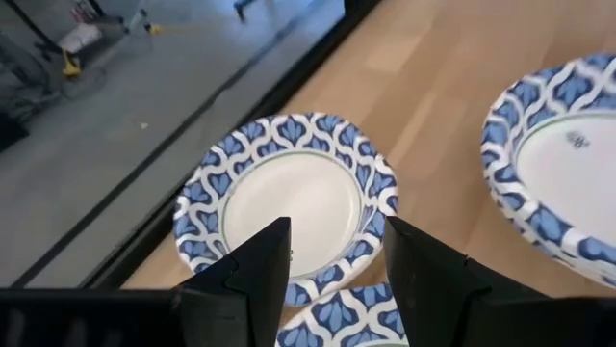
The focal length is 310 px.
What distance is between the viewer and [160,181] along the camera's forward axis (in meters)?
1.595

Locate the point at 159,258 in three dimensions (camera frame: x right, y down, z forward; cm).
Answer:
(-14.4, 7.8, 29.5)

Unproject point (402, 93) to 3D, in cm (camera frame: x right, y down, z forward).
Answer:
(10.6, -9.5, 35.8)

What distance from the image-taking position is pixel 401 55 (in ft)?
1.313

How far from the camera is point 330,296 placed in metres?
0.197

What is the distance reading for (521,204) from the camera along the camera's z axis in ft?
0.623

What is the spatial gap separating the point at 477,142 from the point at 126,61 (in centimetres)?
279.7

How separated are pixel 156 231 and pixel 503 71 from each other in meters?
0.408

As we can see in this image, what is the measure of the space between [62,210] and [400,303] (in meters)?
2.031

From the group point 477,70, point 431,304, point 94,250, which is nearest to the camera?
point 431,304

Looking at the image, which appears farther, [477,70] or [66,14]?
[66,14]

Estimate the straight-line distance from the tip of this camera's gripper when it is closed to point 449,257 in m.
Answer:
0.044

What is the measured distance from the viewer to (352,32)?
455 millimetres

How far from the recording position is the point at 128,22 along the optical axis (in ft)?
9.284

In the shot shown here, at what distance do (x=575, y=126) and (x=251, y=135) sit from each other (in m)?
0.284

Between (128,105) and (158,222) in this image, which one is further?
(128,105)

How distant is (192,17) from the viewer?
8.616ft

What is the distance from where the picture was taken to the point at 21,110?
225.5cm

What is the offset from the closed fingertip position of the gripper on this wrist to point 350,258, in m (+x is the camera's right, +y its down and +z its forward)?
(0.017, 0.036, 0.100)

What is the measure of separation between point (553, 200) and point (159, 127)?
197.5cm

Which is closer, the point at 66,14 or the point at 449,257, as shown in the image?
the point at 449,257

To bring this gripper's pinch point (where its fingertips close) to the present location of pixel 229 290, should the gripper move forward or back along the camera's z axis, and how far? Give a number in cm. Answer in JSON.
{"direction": "back", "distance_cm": 5.1}

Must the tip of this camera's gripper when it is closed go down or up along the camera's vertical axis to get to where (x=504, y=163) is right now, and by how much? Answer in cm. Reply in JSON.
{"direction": "up", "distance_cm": 2.8}

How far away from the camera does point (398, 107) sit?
347 mm

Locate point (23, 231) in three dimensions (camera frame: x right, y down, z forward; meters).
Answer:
(-1.474, 0.283, 1.581)

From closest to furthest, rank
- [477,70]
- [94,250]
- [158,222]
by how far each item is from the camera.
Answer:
1. [158,222]
2. [477,70]
3. [94,250]

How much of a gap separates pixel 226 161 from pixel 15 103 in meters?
2.990
